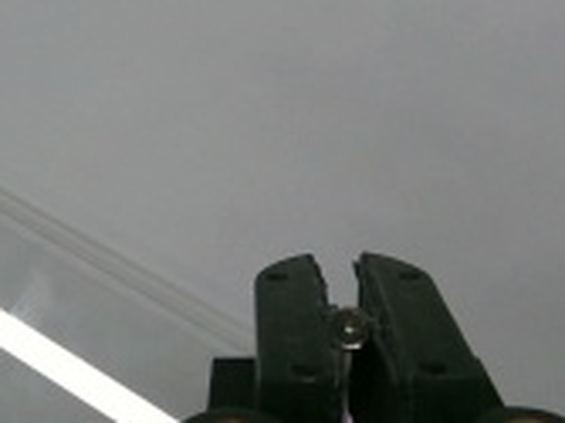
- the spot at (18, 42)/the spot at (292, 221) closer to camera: the spot at (292, 221)
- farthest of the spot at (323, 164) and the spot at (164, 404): the spot at (323, 164)
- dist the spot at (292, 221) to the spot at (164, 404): 0.051 metres
